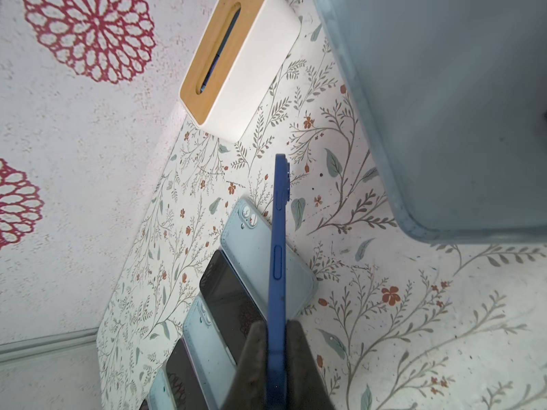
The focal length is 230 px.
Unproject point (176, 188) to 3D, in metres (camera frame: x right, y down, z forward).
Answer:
(-0.195, -0.031, 0.471)

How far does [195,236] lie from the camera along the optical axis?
1.309 ft

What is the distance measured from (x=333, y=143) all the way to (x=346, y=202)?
0.061 m

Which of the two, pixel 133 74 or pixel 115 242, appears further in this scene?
pixel 115 242

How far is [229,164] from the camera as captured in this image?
0.357 m

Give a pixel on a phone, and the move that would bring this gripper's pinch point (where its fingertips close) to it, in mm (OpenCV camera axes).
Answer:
(279, 230), offset (0, -39, 8)

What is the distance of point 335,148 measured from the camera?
0.234 m

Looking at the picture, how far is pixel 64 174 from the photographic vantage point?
444 mm

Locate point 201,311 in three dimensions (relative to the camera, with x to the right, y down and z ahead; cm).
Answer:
(-10.9, 15.2, 35.6)

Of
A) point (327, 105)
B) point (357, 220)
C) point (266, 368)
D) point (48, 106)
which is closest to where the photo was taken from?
point (266, 368)

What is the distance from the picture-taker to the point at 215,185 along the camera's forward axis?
0.376m

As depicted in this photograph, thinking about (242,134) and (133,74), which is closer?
(242,134)

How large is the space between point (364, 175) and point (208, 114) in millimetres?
210

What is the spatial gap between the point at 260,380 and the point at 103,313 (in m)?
0.795

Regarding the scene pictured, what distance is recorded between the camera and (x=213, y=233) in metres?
0.364

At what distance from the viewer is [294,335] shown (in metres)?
0.083

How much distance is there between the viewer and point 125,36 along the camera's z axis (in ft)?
1.297

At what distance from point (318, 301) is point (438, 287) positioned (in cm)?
10.3
